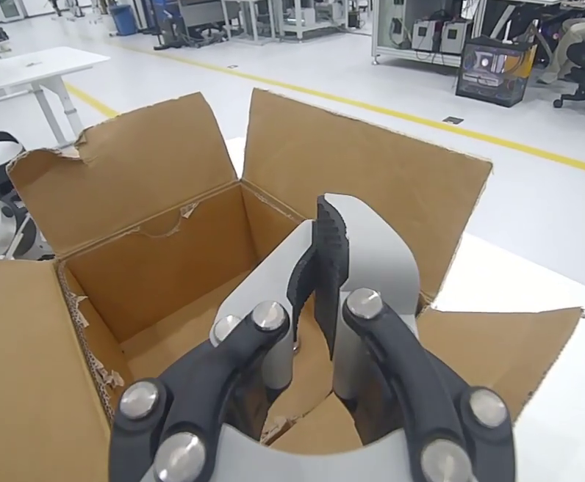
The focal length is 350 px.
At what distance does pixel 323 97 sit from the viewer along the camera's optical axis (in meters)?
2.941

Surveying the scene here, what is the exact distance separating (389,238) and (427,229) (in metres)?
0.190

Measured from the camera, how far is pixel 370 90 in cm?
294.8

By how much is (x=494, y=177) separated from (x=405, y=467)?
204.4 cm

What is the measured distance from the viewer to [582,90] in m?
2.310

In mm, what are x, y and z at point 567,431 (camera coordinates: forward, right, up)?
(336, 280, -198)

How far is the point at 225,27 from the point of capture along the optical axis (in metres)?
5.039

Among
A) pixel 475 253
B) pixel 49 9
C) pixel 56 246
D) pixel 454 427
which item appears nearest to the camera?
pixel 454 427

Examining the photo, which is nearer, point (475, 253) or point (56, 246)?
point (56, 246)

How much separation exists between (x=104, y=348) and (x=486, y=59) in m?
3.095

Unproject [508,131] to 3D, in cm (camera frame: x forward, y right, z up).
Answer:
(216.7, 139.9, 71.0)

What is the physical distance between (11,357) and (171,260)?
0.677 ft

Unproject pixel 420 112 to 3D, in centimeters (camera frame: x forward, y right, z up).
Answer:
(251.5, 92.0, 94.4)

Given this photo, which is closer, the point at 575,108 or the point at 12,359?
the point at 12,359

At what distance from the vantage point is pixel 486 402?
6.7 centimetres

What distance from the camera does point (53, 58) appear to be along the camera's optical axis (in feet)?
6.675

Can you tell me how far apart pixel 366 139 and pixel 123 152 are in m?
0.266

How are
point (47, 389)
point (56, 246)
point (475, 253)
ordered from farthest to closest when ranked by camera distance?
point (475, 253), point (56, 246), point (47, 389)

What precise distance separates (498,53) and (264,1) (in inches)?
143.76

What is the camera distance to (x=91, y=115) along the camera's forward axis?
308.4 cm

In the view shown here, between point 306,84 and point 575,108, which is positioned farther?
point 306,84

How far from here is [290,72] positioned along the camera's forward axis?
3564 mm

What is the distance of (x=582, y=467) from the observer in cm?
31.1
